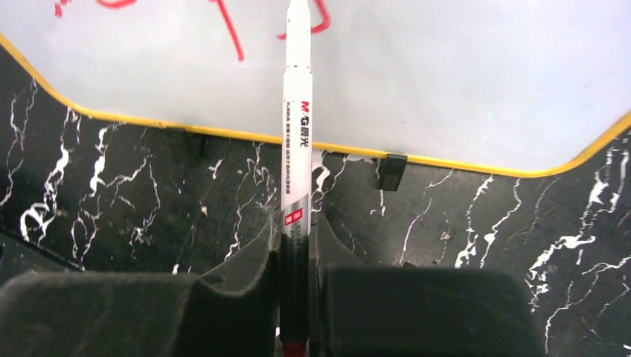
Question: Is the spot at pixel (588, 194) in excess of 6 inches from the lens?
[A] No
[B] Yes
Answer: [B]

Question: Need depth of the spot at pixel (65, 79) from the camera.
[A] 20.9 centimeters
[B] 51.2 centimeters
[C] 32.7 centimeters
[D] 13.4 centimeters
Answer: [A]

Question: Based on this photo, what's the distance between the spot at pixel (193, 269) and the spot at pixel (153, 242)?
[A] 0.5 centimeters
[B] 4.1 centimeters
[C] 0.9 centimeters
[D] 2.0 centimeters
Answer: [B]

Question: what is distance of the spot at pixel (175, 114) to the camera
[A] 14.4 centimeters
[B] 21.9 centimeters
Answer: [B]

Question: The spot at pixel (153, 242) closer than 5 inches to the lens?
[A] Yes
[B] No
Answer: [B]

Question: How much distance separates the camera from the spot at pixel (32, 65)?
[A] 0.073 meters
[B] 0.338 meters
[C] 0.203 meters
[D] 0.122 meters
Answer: [C]

